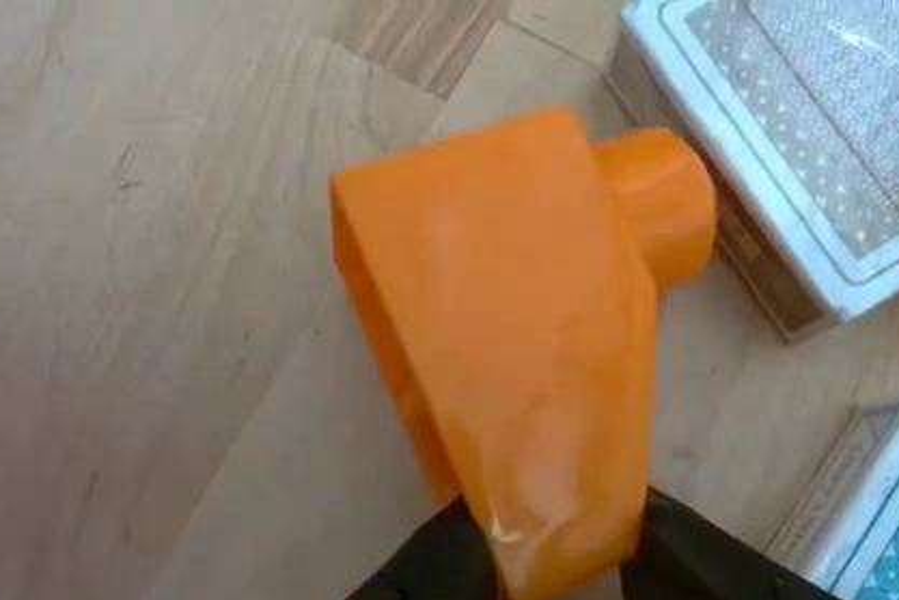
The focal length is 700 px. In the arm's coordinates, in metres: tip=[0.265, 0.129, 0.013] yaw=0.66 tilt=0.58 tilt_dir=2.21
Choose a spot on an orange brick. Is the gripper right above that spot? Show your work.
Orange brick: at (507, 346)
Spot straight below the gripper: (553, 513)
Offset right in the image: about -0.008 m
Offset up in the image: about 0.021 m
Image right, in the arm's axes = (cos(yaw), sin(yaw)) = (cos(0.66), sin(0.66)) = (0.790, 0.613)
Image up, in the arm's axes = (-sin(yaw), cos(yaw)) = (-0.613, 0.790)
Move = offset right * image right + offset up * image up = -0.008 * (0.790, 0.613) + 0.021 * (-0.613, 0.790) = (-0.019, 0.012) m
New position = tip + move = (0.265, 0.129) + (-0.019, 0.012) = (0.246, 0.141) m
Length of the move = sqrt((-0.019)^2 + 0.012^2) = 0.022 m
Lined up (within 0.02 m)? 0.022 >= 0.02, so no
